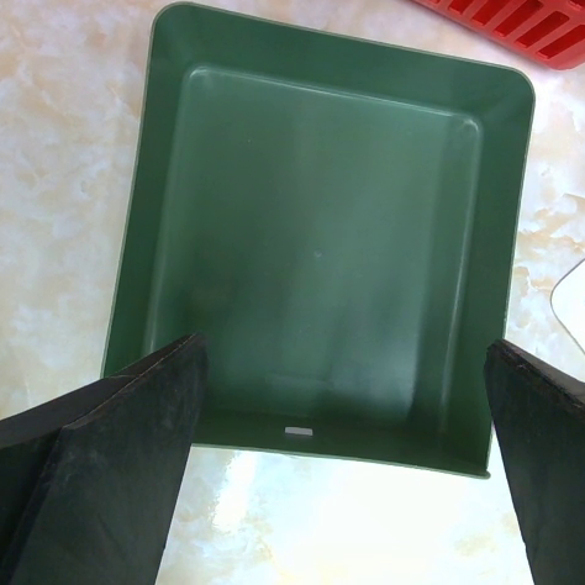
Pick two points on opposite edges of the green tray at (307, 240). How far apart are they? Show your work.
Real span ≈ 19.9 cm
Edge pixels: (291, 451), (344, 38)
Span in pixels = sqrt((344 - 291)^2 + (451 - 38)^2) = 416 px
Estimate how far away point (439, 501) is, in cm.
29.2
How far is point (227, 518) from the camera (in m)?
0.28
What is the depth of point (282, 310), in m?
0.28
